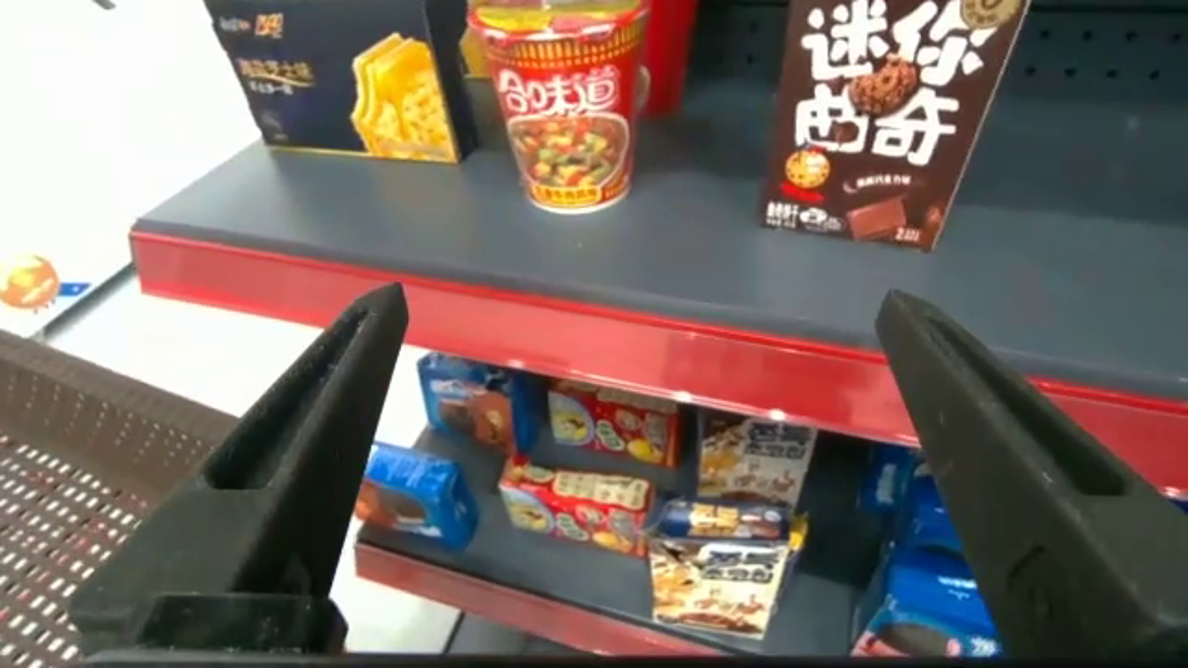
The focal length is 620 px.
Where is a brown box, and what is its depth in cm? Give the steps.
Position in the image: (882, 112)
Opposite edges: (778, 96), (979, 125)
Size in pixels = sqrt((979 - 778)**2 + (125 - 96)**2) = 203 px
Physical size ~ 8.7 cm
Distance = focal length * physical size / size in pixels = 620 * 8.7 / 203 = 26.6 cm
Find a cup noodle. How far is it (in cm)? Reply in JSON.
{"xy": [563, 102], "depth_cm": 30.1}
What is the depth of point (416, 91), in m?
0.373
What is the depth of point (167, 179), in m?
1.668
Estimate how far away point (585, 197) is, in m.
0.347
